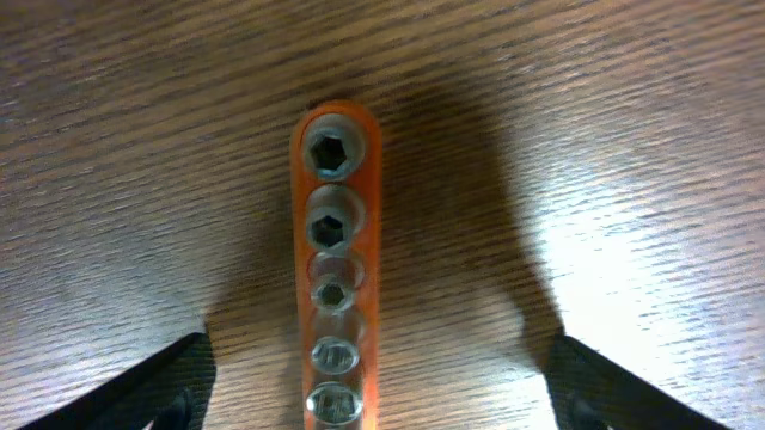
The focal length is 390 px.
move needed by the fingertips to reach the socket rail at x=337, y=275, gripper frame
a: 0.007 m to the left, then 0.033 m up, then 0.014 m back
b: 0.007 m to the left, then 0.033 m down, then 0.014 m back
a
